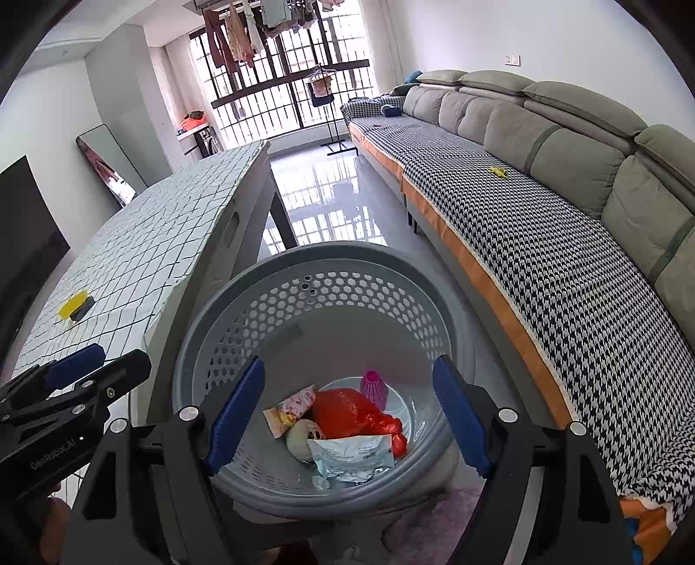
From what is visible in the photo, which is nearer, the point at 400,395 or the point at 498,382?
the point at 400,395

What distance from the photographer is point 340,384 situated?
42.6cm

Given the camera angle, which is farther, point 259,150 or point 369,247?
point 259,150

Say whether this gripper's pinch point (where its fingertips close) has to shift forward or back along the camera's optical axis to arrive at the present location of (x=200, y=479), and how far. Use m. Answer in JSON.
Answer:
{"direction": "back", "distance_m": 0.084}

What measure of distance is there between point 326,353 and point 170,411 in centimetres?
23.5

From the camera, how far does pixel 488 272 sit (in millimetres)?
627

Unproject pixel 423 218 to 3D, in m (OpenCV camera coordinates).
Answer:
(0.325, -0.341, 1.113)

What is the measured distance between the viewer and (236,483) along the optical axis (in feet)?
0.431

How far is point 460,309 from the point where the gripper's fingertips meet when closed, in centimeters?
11.0

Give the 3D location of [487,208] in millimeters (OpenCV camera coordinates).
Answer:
(433, -275, 725)

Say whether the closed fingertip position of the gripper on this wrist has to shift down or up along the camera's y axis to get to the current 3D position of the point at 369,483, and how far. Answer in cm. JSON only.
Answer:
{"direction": "down", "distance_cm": 7.2}

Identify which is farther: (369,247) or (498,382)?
(498,382)

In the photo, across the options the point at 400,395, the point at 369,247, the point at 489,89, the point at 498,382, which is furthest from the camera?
the point at 489,89

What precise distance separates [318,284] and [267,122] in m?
3.900

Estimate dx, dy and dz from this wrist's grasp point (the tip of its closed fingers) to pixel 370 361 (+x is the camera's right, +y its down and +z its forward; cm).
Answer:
(2.9, 5.8, 24.9)

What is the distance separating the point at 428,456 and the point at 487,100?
1.783 m

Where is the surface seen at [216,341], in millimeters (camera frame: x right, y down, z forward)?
(-144, 49, 260)

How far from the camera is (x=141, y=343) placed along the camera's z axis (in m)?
0.202

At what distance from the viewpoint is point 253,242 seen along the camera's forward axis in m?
0.563

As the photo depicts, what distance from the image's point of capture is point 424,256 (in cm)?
133.2

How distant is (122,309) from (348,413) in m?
0.339

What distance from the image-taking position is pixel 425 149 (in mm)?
1212

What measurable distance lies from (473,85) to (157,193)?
78.26 inches

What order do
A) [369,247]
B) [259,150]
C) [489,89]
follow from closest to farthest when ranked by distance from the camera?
[369,247]
[259,150]
[489,89]

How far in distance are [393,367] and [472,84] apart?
6.574 ft

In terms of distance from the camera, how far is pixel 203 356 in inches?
9.39

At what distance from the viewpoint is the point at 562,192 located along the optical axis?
0.743 meters
